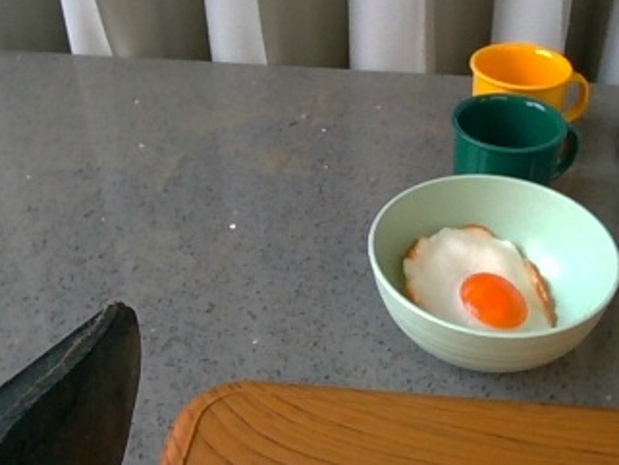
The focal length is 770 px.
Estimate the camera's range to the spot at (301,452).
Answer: Approx. 0.359 m.
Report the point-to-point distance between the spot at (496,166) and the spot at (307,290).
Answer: Approx. 0.137 m.
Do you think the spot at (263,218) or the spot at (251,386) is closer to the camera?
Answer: The spot at (251,386).
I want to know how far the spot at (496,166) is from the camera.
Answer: Approx. 0.464 m.
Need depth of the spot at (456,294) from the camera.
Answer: Approx. 0.417 m.
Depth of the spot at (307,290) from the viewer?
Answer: Approx. 0.461 m.
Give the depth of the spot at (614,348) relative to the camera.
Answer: Approx. 0.413 m.
